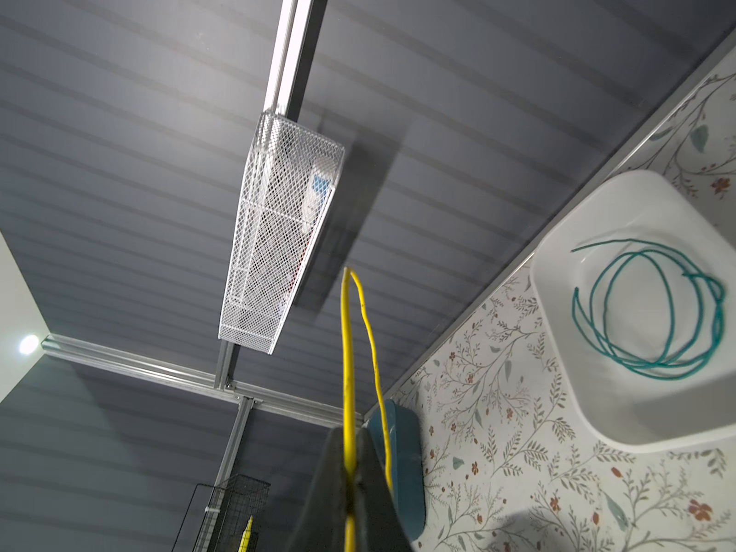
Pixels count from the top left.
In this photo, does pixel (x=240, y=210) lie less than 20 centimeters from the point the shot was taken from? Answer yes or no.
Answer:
no
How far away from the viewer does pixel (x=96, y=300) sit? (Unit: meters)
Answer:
0.714 meters
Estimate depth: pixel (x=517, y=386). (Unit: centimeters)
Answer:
47.4 centimeters
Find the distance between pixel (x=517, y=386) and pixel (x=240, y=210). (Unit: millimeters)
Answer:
456 millimeters
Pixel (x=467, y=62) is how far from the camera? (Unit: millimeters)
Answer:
386 millimeters
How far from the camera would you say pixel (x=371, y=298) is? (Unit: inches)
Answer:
26.7 inches
